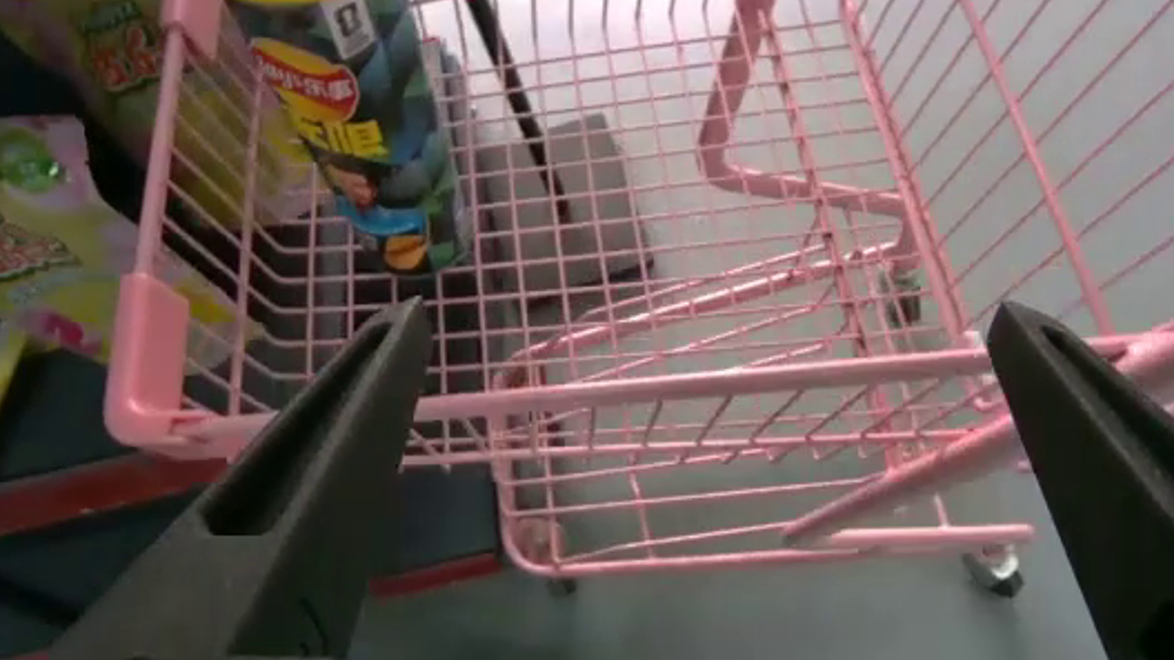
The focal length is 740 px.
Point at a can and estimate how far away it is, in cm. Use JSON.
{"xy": [321, 3], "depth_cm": 26.2}
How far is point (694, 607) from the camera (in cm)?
94.4
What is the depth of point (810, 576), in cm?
94.6
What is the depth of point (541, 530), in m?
0.89
